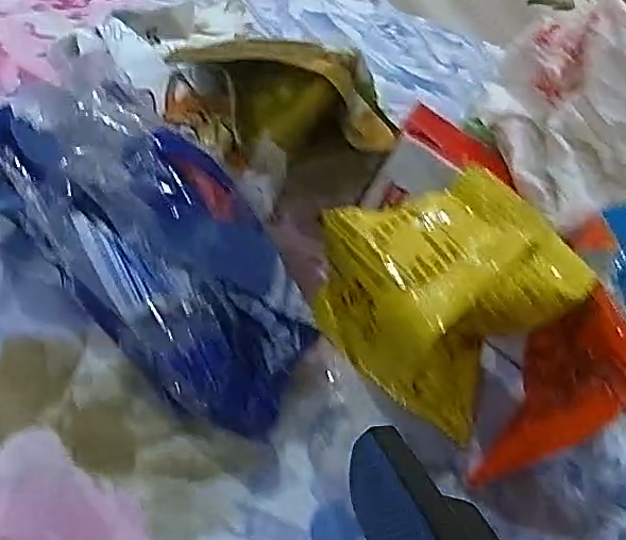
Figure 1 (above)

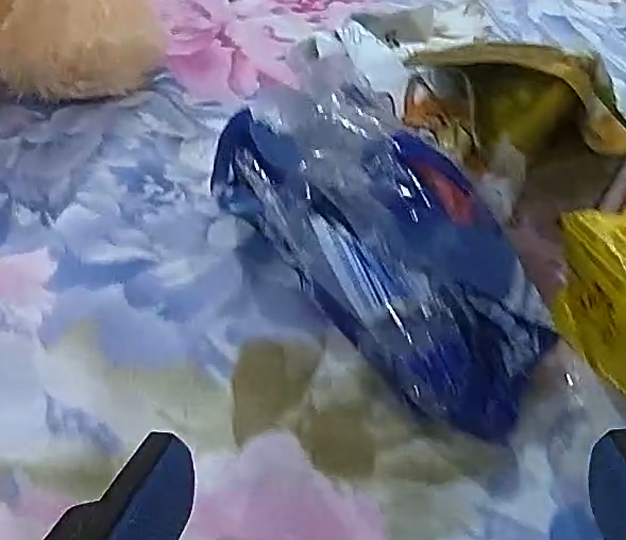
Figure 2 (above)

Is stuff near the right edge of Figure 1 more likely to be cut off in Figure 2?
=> yes
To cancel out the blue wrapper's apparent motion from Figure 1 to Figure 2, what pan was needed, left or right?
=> right
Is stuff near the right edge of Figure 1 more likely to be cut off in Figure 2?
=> yes
